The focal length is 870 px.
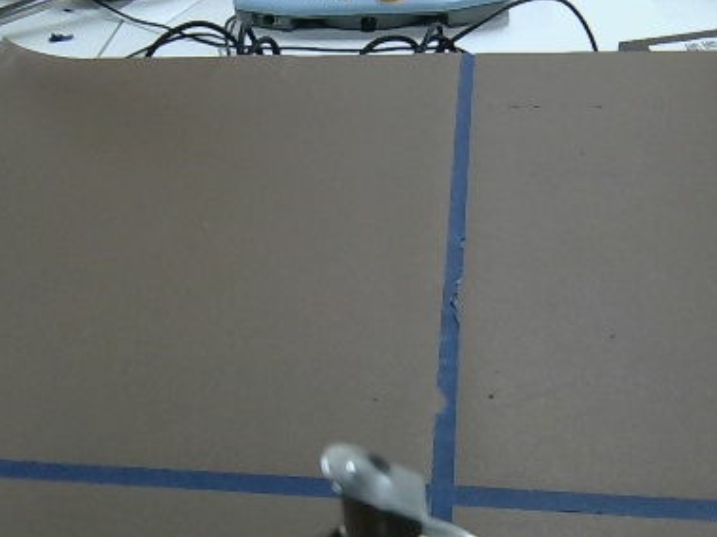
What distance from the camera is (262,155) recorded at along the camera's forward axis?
1.919 feet

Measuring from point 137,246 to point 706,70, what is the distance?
0.412 metres

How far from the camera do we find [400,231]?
1.685 ft

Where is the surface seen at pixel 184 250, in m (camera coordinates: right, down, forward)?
(-0.102, -0.011, 0.513)

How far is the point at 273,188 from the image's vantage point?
555mm

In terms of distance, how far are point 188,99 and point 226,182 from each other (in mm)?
116

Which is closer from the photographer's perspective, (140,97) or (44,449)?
(44,449)

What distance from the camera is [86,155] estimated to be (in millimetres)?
598

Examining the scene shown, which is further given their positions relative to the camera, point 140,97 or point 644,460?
point 140,97

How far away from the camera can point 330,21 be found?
0.928 metres

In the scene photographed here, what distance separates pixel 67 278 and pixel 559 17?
63.0cm

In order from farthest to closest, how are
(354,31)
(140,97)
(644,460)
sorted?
(354,31) > (140,97) > (644,460)

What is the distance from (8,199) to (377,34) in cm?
47.5

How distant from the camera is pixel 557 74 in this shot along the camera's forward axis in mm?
641

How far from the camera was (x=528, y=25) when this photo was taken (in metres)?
0.920

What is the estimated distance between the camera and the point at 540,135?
0.584 meters

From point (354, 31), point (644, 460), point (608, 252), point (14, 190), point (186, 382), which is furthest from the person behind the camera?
point (354, 31)

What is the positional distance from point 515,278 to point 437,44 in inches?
17.23

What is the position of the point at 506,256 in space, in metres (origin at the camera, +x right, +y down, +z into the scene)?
(0.082, -0.007, 0.491)

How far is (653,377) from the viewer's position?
0.417 metres

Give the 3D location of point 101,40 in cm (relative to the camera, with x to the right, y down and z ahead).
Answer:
(-28.1, -24.9, 96.5)

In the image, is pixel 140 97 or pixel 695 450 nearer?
pixel 695 450

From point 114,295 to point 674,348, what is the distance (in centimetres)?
29.7
